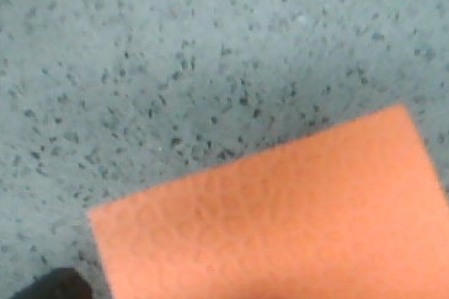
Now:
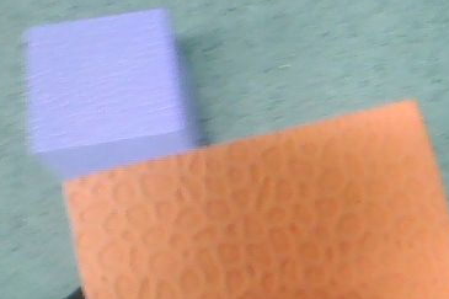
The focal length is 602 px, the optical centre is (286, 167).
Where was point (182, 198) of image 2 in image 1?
moved
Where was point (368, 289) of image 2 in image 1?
moved
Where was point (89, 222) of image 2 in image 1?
moved
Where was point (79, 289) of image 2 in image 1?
on the gripper
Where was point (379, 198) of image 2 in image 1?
moved
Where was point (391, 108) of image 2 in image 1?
moved
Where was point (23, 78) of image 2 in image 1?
out of view
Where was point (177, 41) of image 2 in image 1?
out of view
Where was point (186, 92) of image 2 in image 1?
out of view
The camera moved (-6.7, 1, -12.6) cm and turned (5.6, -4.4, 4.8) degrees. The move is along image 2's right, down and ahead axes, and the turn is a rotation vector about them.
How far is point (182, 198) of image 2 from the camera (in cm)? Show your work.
Same point in image 1: it moved, so can't triangulate
Depth by eye ≈ 9.2 cm
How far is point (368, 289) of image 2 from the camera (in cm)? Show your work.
Same point in image 1: it moved, so can't triangulate
Depth by eye ≈ 9.2 cm
